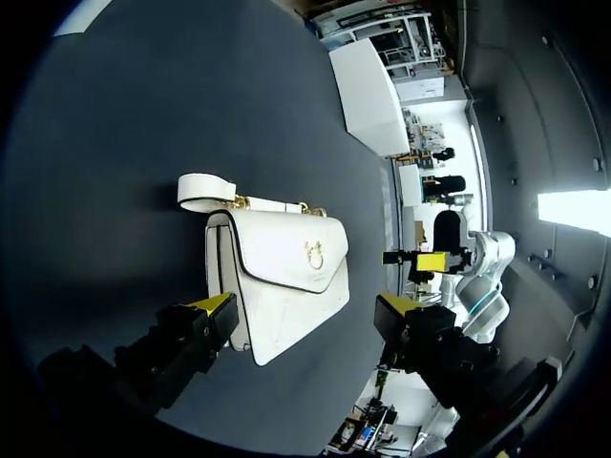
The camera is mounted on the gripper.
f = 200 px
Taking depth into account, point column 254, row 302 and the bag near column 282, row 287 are 3.7 centimetres apart.
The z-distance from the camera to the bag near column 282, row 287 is 18.2 centimetres.
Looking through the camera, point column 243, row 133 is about 22.0 centimetres away.
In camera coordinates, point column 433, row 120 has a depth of 404.0 centimetres.
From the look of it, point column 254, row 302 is 15.0 centimetres from the camera.
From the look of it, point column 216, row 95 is 18.2 centimetres from the camera.
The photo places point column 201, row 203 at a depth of 16.0 centimetres.
